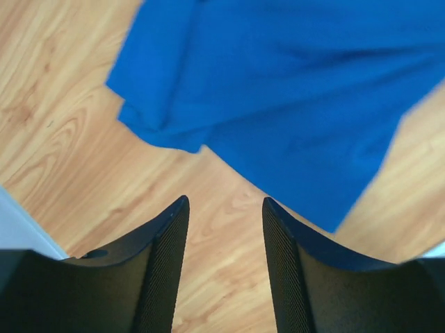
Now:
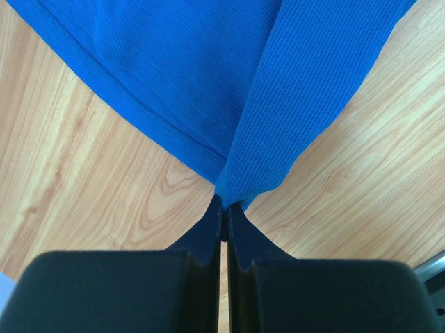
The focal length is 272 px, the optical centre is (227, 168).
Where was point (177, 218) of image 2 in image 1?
[232, 231]
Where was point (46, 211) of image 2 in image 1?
[130, 213]
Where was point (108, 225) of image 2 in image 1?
hidden
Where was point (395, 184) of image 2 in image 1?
[372, 227]
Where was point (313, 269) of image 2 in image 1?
on the gripper
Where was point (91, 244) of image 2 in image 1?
hidden
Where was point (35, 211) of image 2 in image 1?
[120, 211]
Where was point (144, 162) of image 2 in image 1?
[219, 191]
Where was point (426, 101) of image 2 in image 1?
[393, 184]
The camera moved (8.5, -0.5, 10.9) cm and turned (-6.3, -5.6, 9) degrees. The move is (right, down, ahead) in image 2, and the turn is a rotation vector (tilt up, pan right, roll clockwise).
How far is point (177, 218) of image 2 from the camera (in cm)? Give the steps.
Same point in image 1: (232, 231)
Lens distortion: small
Without the rotation = (232, 231) rotated by (6.3, 5.6, -9) degrees = (266, 197)
Shift in x = 266 - 177 = 89 px
Pixels from centre = 266 - 227 = 39 px
Depth = (focal length * move right - pixels from centre * move ahead) / shift = (272 * 8.5 - 39 * 10.9) / 89 = (2312 - 425.1) / 89 = 1886.9 / 89 = 21.2 cm
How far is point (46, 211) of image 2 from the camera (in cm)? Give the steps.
Same point in image 1: (130, 213)
Lens distortion: small
Without the rotation = (130, 213) rotated by (6.3, 5.6, -9) degrees = (166, 194)
Shift in x = 166 - 46 = 120 px
Pixels from centre = 166 - 227 = -61 px
Depth = (focal length * move right - pixels from centre * move ahead) / shift = (272 * 8.5 - (-61) * 10.9) / 120 = (2312 - (-664.9)) / 120 = 2976.9 / 120 = 24.8 cm
